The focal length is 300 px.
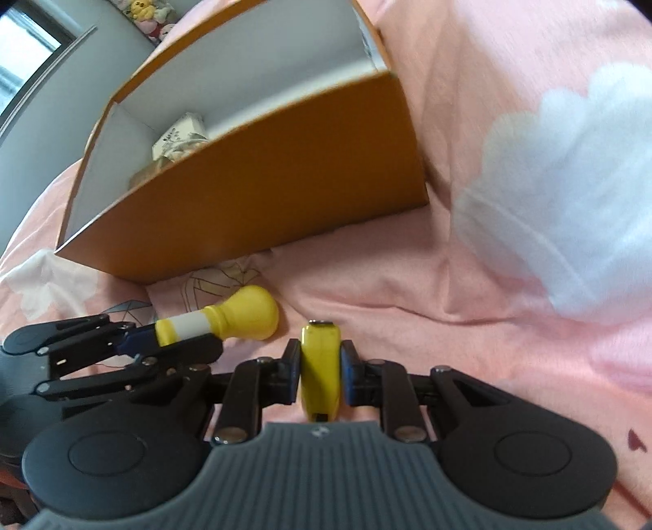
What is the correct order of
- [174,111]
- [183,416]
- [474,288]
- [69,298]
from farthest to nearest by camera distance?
[174,111] → [69,298] → [474,288] → [183,416]

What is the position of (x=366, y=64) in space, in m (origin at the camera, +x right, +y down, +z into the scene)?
(0.045, -0.198, 0.233)

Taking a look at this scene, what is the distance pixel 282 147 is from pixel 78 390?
140 millimetres

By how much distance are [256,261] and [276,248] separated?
1.9 cm

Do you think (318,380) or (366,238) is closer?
(318,380)

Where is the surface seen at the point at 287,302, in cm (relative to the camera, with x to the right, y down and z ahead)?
(-2.2, 1.7, 20.9)

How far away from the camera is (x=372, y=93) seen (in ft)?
0.36

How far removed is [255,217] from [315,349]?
99 mm

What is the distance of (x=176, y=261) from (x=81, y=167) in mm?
154

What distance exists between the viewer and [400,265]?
0.559 feet

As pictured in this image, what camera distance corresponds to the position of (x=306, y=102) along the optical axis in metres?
0.11

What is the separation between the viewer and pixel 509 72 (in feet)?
0.31

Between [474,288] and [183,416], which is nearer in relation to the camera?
[183,416]

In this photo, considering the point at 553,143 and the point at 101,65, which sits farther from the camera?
the point at 101,65

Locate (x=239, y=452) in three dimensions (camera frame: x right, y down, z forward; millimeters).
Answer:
(-15, 33, 50)

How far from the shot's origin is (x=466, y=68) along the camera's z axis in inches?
4.60

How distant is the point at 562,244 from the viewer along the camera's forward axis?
9.8cm

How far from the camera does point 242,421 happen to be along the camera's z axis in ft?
0.20

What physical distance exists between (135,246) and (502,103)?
255 millimetres

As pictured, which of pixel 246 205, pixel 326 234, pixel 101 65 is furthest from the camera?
pixel 101 65

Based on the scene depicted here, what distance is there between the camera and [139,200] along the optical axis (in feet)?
0.52

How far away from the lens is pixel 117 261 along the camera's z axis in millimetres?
225

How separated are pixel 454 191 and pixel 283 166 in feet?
0.30
